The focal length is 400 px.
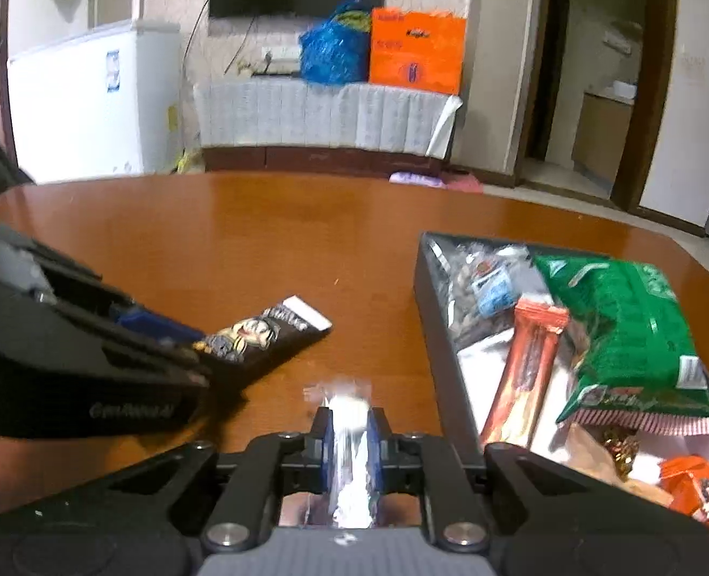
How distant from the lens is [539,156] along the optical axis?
10.537 feet

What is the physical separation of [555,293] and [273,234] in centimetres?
25.8

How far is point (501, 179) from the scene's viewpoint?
221.3cm

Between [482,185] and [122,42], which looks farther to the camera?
[482,185]

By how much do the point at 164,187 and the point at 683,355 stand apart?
0.57 meters

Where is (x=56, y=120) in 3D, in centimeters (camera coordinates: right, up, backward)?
(-144.6, 87.0, -142.8)

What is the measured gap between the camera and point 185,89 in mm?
1950

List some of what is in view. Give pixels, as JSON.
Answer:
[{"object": "clear lollipop wrapper", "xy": [349, 447]}]

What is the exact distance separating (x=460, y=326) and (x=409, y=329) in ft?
0.14

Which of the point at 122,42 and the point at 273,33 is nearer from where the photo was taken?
the point at 122,42

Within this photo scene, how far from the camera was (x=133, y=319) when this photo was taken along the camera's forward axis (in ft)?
0.56

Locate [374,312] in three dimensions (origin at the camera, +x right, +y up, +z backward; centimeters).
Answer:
(1.4, -1.8, -28.4)

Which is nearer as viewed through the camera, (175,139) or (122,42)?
(122,42)

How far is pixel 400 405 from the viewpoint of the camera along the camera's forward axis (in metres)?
0.21

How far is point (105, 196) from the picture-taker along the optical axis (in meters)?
0.47

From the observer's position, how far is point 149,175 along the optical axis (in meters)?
0.54

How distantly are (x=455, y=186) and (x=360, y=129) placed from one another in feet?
1.80

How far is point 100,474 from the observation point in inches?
5.97
